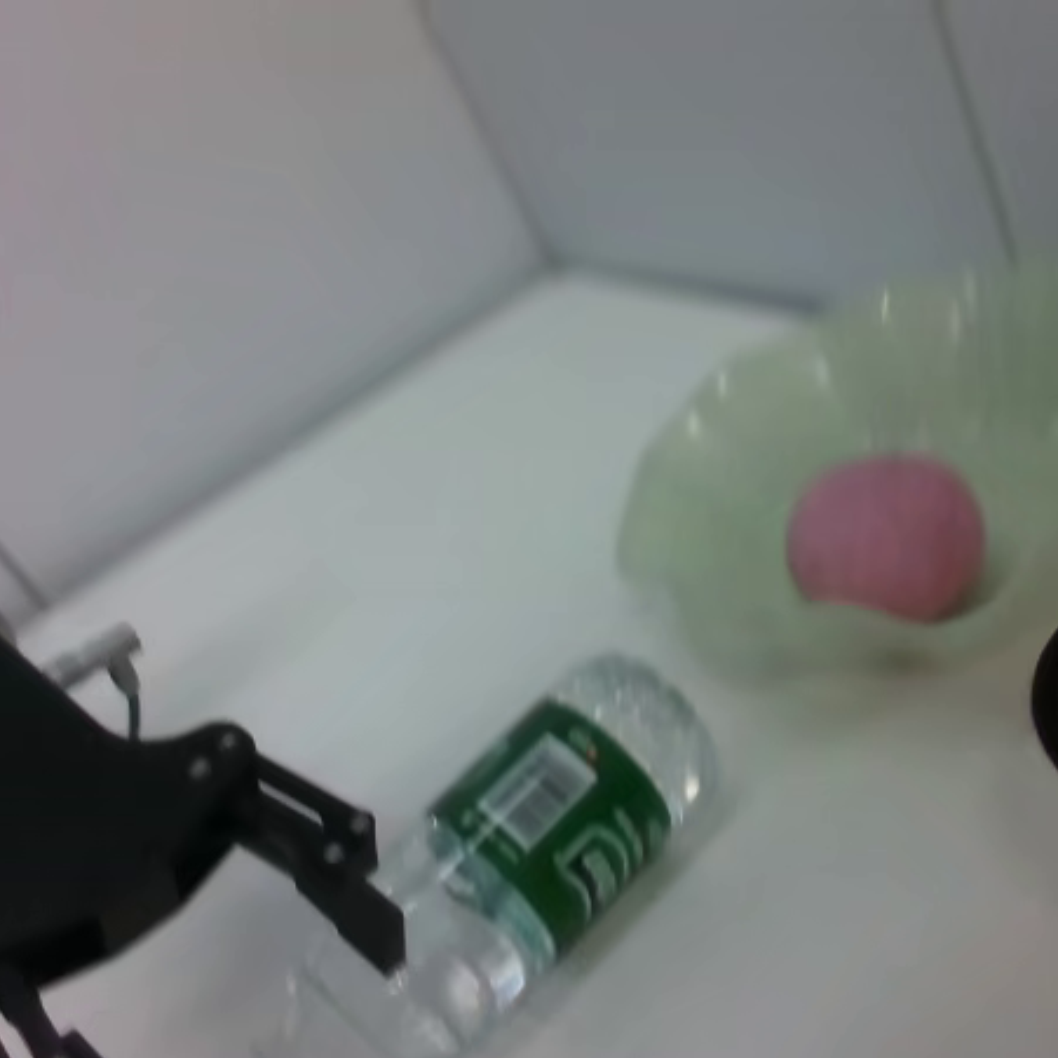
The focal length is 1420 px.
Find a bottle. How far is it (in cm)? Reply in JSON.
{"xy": [568, 808], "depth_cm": 41.7}
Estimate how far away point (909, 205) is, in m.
0.603
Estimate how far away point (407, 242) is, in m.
0.885
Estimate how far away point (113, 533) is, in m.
0.855
